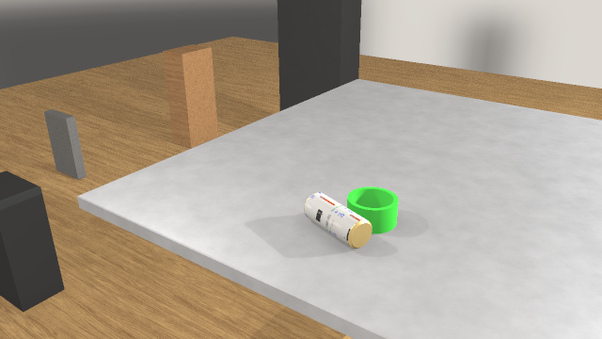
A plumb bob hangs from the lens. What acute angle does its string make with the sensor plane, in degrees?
About 24°
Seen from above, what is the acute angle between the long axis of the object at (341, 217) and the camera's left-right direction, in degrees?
About 55°
